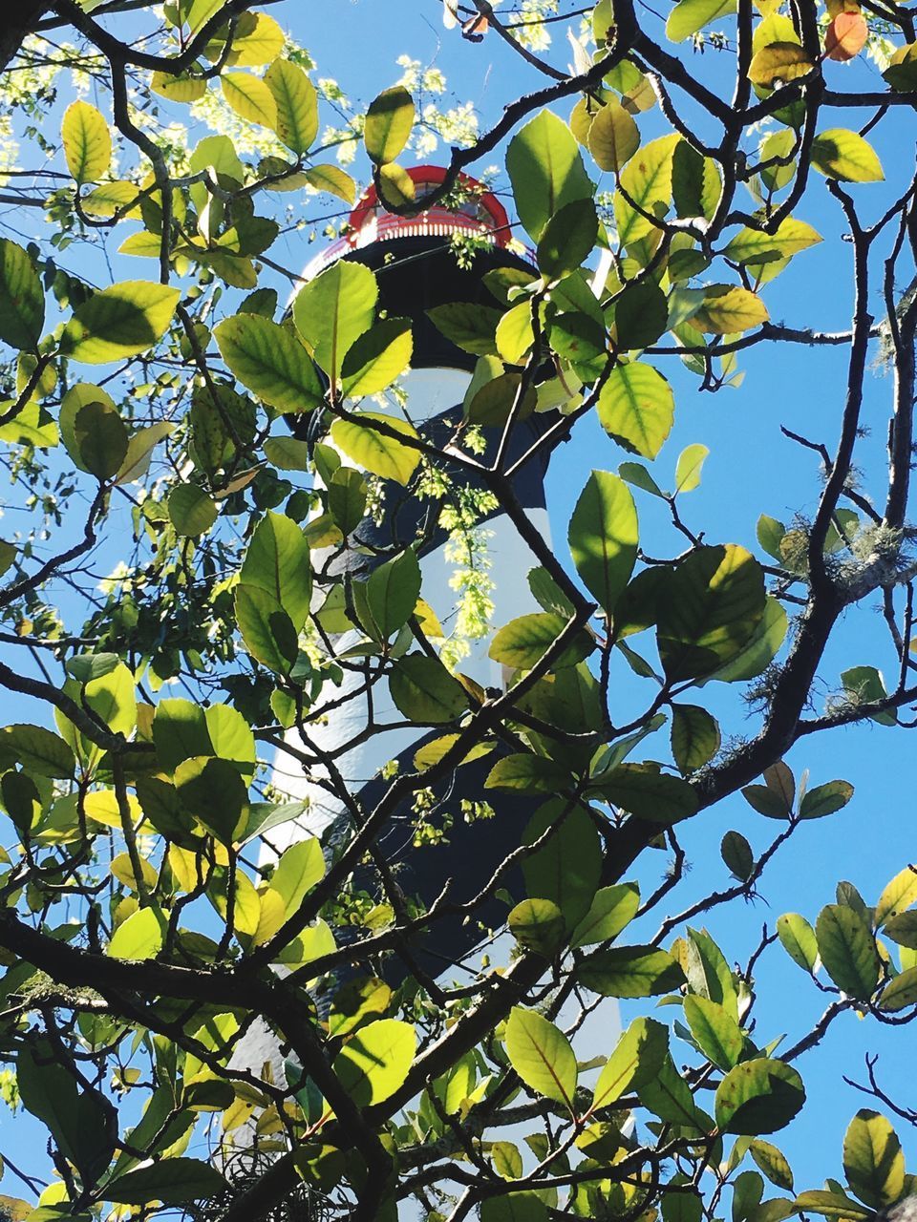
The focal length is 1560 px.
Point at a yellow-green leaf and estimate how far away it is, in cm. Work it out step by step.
Location: (118, 322)
Opposite edges: (60, 351), (180, 292)
Span in the image = sqrt((180 - 60)^2 + (351 - 292)^2) = 134 px
Actual span ≈ 8.2 cm
Depth = focal length * actual span / span in the image = 1560 * 8.2 / 134 = 95.5 cm
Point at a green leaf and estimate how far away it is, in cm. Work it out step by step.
Location: (604, 537)
Opposite edges: (604, 471), (607, 614)
Span in the image = sqrt((607 - 604)^2 + (614 - 471)^2) = 143 px
Actual span ≈ 7.8 cm
Depth = focal length * actual span / span in the image = 1560 * 7.8 / 143 = 85.1 cm
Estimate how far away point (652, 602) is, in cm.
84.3
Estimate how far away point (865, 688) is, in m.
1.252
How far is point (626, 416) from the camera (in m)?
0.903
